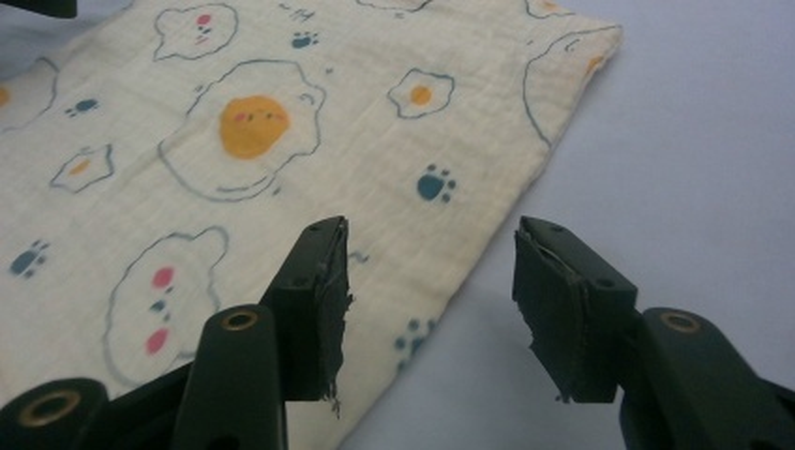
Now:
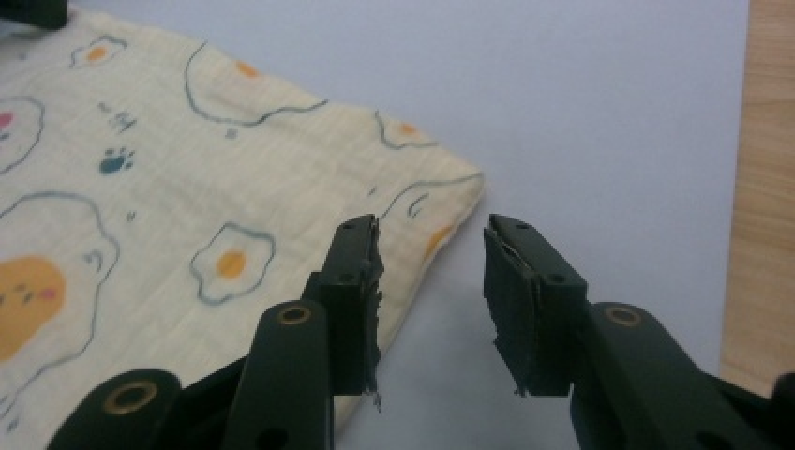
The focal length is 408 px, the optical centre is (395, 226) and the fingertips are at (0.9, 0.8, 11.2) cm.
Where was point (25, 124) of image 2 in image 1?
[223, 21]
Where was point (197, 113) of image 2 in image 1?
[365, 5]
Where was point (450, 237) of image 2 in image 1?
[602, 66]
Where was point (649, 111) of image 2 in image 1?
out of view
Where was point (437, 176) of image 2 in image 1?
[584, 27]
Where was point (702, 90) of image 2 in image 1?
out of view
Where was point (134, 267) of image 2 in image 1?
[340, 100]
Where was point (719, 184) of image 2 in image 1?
out of view
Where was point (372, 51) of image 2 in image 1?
out of view
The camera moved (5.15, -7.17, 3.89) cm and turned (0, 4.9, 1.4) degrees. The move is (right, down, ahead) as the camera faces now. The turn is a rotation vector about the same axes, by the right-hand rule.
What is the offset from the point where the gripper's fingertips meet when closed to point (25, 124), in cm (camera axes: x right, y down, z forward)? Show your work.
Same point in image 1: (223, 21)
Lens distortion: small
Without the rotation = (223, 21) rotated by (0, -4.9, -1.4) degrees = (175, 17)
Parallax in x = 175 - 25 = 150 px
Pixels from centre = 175 - 395 = -220 px
Depth = (focal length * move right - pixels from centre * move ahead) / parallax = (408 * 5.15 - (-220) * 3.89) / 150 = (2101.2 - (-855.8)) / 150 = 2957 / 150 = 19.7 cm
Right of the camera: about -18.1 cm
Down from the camera: about -4.9 cm
Offset = (right, down, depth) - fingertips = (-18.1, -4.9, 19.7) - (0.9, 0.8, 11.2) = (-19.0, -5.7, 8.5) cm
Would closing now pinch that exact spot? no
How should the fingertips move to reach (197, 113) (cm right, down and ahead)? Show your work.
Same point in image 1: (365, 5)
Lens distortion: small
Without the rotation = (365, 5) rotated by (0, -4.9, -1.4) degrees = (324, 4)
Parallax in x = 324 - 197 = 127 px
Pixels from centre = 324 - 395 = -71 px
Depth = (focal length * move right - pixels from centre * move ahead) / parallax = (408 * 5.15 - (-71) * 3.89) / 127 = (2101.2 - (-276.19)) / 127 = 2377.39 / 127 = 18.7 cm
Right of the camera = (x - centre x) * depth / focal length = (197 - 395) * 18.7 / 408 = -9.1 cm
Down from the camera = (y - centre y) * depth / focal length = (113 - 226) * 18.7 / 408 = -5.2 cm
Offset = (right, down, depth) - fingertips = (-9.1, -5.2, 18.7) - (0.9, 0.8, 11.2) = (-10.0, -6.0, 7.5) cm
Would closing now pinch that exact spot? no
